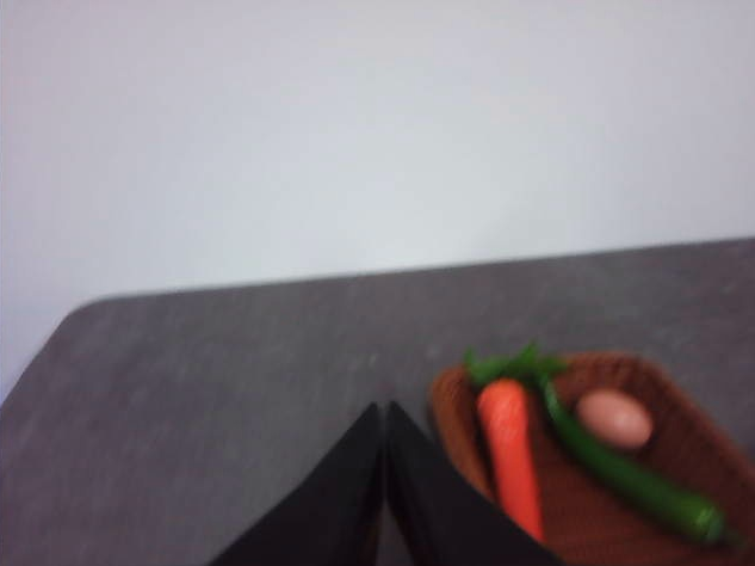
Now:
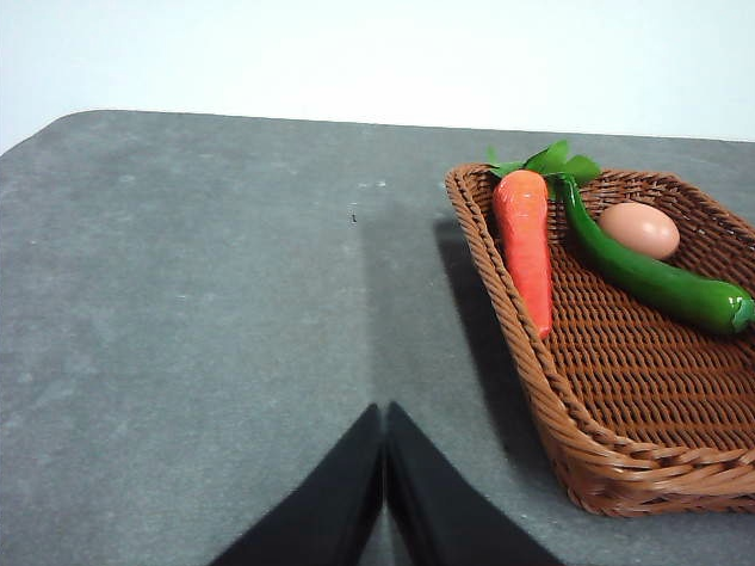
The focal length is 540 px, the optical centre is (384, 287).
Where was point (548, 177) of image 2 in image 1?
[523, 376]
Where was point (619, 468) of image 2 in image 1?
out of view
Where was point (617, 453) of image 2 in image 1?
out of view
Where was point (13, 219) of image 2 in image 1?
[40, 468]
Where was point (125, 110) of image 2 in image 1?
[128, 295]
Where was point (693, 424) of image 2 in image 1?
out of view
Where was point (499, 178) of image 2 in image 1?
[479, 386]
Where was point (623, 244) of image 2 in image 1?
[600, 439]
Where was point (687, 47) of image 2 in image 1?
[639, 171]
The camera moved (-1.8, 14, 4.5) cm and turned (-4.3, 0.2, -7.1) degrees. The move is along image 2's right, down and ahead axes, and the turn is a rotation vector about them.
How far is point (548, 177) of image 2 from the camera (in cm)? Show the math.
Match in image 1: (523, 376)
Lens distortion: small
Corrected for the turn = (523, 376) rotated by (4.3, -0.2, 7.1) degrees = (510, 351)
Disparity in y = 351 - 177 = 174 px
Pixels from centre = 351 - 287 = 64 px
Depth = (focal length * move down - pixels from centre * move ahead) / disparity = (540 * 14 - 64 * 4.5) / 174 = (7560 - 288) / 174 = 7272 / 174 = 41.8 cm
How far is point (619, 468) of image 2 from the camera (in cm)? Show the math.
Match in image 1: out of view, so can't triangulate
Estimated depth ~ 19.2 cm
